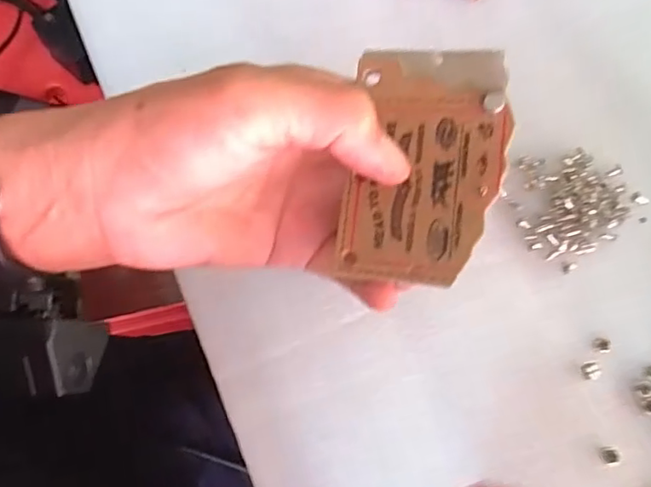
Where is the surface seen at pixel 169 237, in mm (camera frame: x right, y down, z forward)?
(-55, -2, 199)

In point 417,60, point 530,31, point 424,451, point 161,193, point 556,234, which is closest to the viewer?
point 161,193

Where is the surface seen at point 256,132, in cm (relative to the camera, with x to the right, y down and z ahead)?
(-2.1, -3.3, 16.9)

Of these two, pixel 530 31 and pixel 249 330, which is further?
pixel 530 31

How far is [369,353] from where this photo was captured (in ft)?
0.802

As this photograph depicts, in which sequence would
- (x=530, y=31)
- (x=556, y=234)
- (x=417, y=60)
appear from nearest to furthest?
(x=417, y=60) → (x=556, y=234) → (x=530, y=31)

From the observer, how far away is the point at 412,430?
0.234m

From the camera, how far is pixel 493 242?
0.855 ft

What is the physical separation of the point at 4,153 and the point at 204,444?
0.722ft

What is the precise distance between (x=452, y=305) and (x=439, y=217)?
0.233ft

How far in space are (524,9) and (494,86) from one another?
0.491 ft

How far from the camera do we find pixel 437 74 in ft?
0.658

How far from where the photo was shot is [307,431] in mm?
235

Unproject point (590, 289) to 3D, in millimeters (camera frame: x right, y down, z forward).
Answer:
(118, 21, 253)

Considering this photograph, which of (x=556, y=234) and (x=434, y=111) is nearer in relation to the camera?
(x=434, y=111)

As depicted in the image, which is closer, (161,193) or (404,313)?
(161,193)

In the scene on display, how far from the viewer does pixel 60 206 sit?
0.189 meters

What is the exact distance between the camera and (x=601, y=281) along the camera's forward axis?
25.4 cm

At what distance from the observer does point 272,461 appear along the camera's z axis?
0.760 feet

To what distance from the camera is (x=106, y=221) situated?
18.9 cm

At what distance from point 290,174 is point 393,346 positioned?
0.087 metres

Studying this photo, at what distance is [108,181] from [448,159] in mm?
112

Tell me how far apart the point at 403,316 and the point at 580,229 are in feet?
0.302
